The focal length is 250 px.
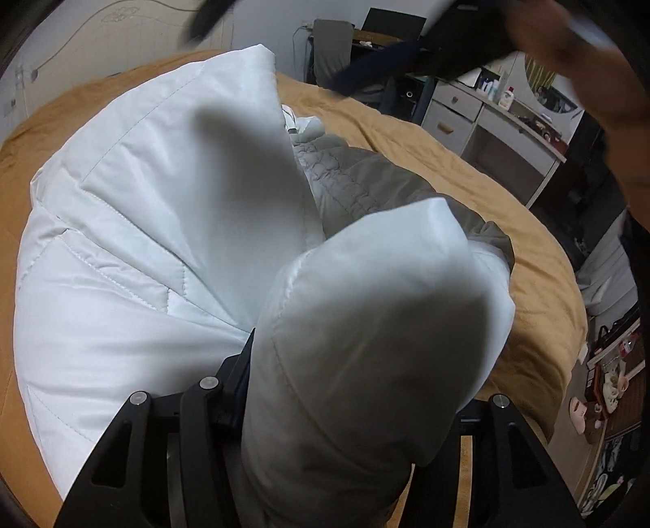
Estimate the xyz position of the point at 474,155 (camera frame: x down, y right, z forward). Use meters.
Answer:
(-0.694, 0.929, 1.175)

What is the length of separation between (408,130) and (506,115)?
3.104 ft

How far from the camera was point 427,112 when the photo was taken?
45.03 inches

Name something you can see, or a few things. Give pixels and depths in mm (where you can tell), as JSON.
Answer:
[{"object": "mustard bedspread", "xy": [406, 134], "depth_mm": 510}, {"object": "large white quilted puffer jacket", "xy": [162, 227]}]

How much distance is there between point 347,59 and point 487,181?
1.345 meters

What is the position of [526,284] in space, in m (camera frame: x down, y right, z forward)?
(0.020, 0.332, 0.302)

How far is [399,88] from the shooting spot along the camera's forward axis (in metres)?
1.217

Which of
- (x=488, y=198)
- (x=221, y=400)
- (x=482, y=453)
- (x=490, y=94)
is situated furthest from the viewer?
(x=490, y=94)

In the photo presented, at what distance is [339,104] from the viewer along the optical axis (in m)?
0.631

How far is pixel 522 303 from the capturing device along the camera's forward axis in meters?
0.279

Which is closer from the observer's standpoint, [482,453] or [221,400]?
[482,453]

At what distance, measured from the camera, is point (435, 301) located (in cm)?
5.9

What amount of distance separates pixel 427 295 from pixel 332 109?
715 millimetres

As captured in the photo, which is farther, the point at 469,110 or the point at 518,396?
the point at 469,110

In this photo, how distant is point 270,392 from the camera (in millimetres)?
64

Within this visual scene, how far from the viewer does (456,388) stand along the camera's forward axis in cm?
5.3

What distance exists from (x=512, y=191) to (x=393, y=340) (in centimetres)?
161.6

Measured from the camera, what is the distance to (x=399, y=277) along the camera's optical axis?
0.062m
